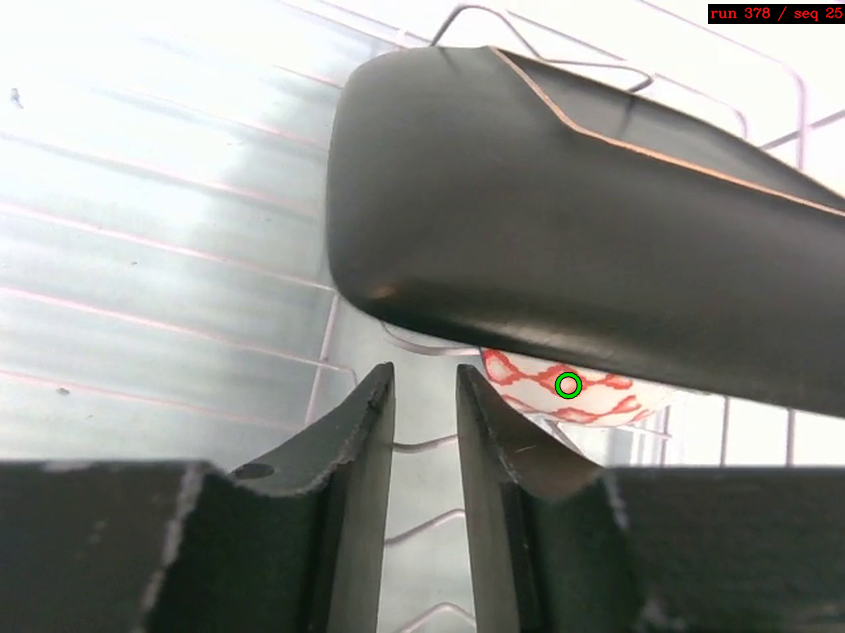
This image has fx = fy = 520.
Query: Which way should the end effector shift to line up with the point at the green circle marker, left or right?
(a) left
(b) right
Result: (b)
